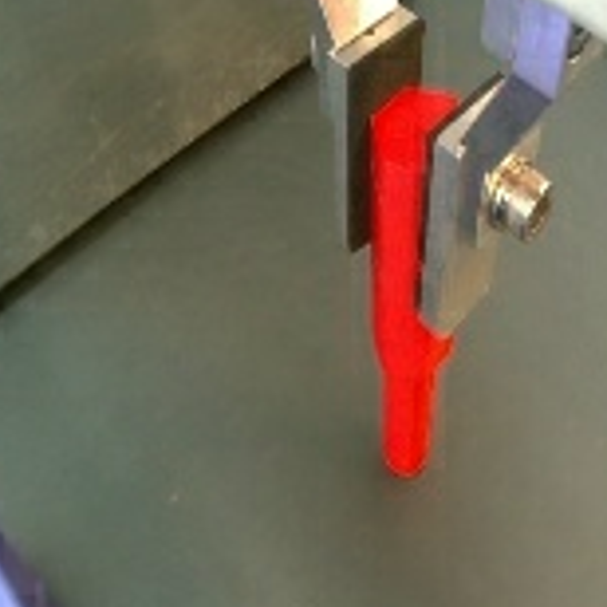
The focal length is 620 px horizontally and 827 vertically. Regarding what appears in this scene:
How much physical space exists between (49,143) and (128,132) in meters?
0.03

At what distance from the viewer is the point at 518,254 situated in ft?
0.81

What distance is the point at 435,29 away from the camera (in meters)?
0.33

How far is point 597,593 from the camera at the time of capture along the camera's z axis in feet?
0.57

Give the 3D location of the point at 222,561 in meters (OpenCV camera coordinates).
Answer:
(-0.025, 0.061, 0.192)

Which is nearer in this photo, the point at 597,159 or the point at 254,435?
the point at 254,435

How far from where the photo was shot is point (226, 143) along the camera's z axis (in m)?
0.29

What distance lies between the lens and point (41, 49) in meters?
0.26

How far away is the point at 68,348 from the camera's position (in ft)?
0.79

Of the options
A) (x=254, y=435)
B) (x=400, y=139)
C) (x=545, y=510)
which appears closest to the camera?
(x=400, y=139)

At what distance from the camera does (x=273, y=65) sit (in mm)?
306

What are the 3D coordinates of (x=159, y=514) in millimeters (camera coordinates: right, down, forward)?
(-46, 52, 203)

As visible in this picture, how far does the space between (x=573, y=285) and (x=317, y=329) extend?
0.10m

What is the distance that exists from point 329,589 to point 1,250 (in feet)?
0.52

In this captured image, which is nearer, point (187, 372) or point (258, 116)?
point (187, 372)

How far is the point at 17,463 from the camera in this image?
0.712 ft

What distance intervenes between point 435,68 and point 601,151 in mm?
87

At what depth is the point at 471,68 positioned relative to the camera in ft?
1.02

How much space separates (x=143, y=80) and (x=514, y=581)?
0.21 meters

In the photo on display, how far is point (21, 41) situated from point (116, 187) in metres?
0.05

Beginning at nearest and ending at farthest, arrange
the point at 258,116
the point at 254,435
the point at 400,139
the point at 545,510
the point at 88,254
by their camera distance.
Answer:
1. the point at 400,139
2. the point at 545,510
3. the point at 254,435
4. the point at 88,254
5. the point at 258,116

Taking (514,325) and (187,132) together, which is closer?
(514,325)

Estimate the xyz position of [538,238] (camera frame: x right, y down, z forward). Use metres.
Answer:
(0.097, -0.020, 0.250)
